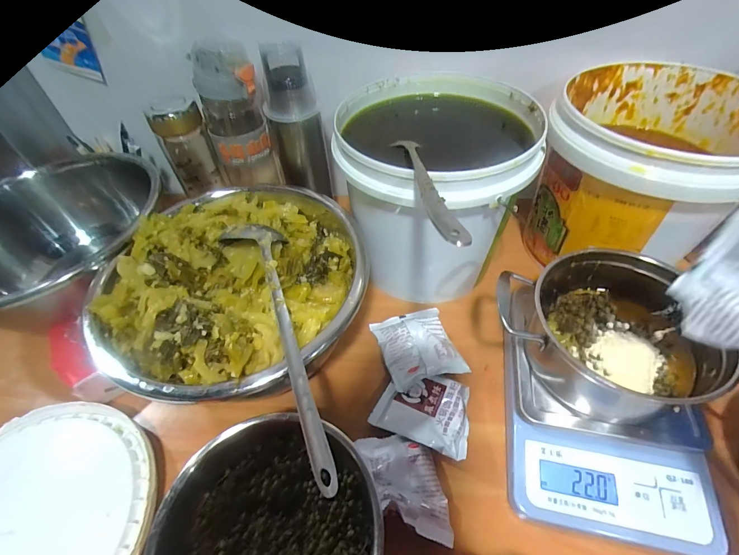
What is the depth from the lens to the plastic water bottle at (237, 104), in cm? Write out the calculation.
Edge pixels: (214, 39), (253, 185)
True span parallel to the image plane ~ 20.0 cm
Span in the image = sqrt((253 - 214)**2 + (185 - 39)**2) = 151 px
Focal length ~ 360 px
Distance = focal length * true span / span in the image = 360 * 20.0 / 151 = 47.7 cm
